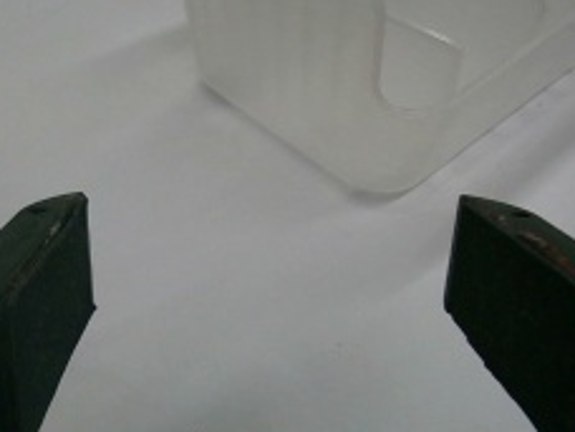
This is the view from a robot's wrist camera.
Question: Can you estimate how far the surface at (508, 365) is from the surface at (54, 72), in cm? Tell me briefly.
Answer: From the surface at (54, 72) to the surface at (508, 365) it is 26.9cm.

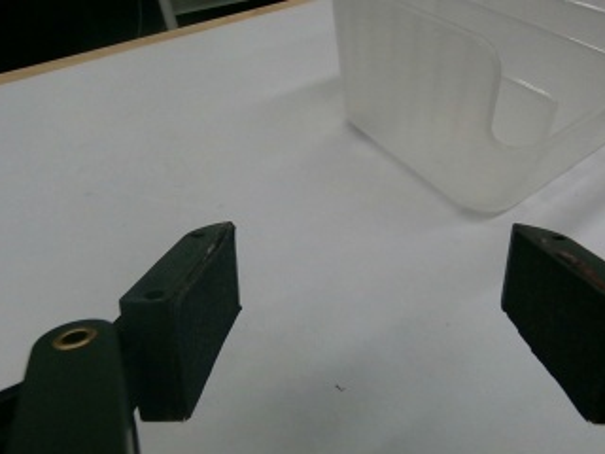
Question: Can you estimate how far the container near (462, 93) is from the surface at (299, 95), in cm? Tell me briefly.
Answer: From the surface at (299, 95) to the container near (462, 93) it is 15.8cm.

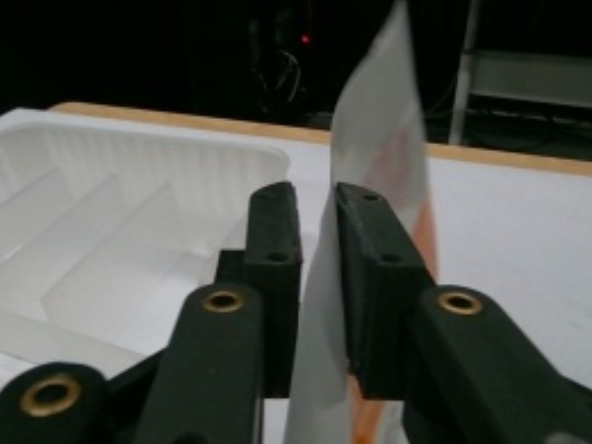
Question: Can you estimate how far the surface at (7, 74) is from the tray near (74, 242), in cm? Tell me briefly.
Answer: From the tray near (74, 242) to the surface at (7, 74) it is 124.9cm.

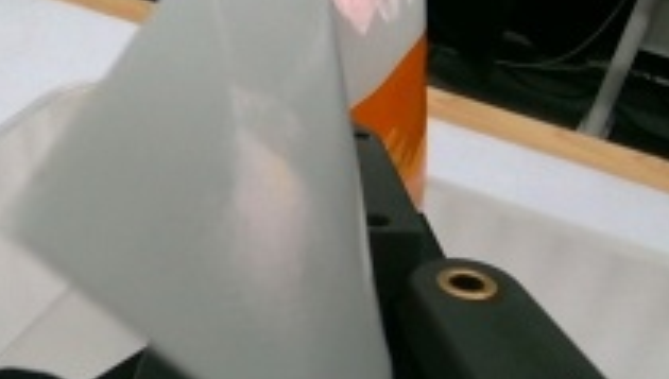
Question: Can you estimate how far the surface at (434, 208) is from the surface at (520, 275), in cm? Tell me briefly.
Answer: From the surface at (520, 275) to the surface at (434, 208) it is 2.9cm.

